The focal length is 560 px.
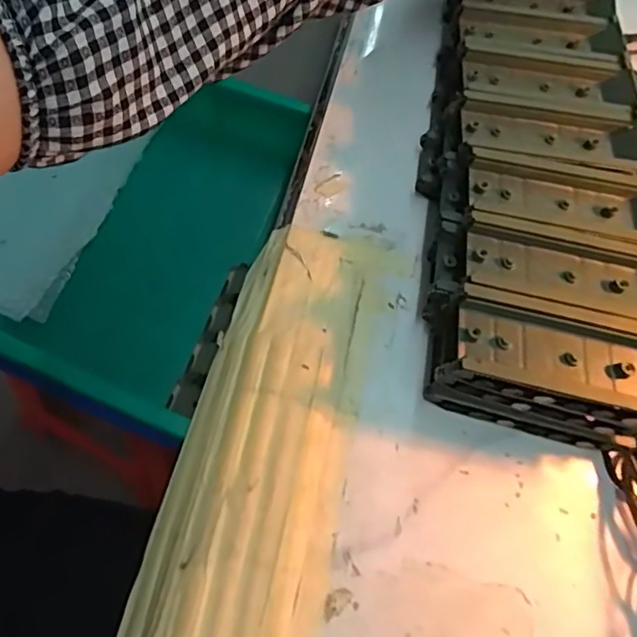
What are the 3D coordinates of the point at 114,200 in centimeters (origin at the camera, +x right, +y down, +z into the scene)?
(-22.3, -13.0, 56.7)

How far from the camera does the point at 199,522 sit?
10.13 inches

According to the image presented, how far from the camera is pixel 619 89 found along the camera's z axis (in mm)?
359

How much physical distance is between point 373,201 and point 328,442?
0.504 ft

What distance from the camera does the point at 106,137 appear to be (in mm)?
233

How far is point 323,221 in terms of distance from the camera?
1.121 ft

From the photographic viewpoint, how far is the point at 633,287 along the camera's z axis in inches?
11.95

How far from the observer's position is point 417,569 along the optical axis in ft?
0.90

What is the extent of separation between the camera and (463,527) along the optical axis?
28.6 centimetres

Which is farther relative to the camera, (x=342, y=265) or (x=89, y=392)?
(x=89, y=392)

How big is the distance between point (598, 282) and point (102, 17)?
0.870 feet

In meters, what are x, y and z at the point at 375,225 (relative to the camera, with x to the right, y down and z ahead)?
(0.032, -0.059, 0.347)

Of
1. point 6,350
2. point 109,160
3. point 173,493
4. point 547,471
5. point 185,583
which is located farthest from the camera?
point 109,160

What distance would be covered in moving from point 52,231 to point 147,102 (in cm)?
35.7

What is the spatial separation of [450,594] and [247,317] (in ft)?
0.51

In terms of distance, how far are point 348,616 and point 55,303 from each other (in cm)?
39.4

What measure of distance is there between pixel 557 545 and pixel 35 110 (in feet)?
0.98

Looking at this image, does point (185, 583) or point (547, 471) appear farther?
point (547, 471)

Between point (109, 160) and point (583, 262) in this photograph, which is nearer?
point (583, 262)

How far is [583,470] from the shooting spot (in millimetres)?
308

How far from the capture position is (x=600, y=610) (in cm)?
28.3

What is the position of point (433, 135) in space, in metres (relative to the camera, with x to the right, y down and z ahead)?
(0.070, -0.119, 0.362)

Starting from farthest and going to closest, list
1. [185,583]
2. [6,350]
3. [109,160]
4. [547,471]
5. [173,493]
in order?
[109,160] → [6,350] → [547,471] → [173,493] → [185,583]
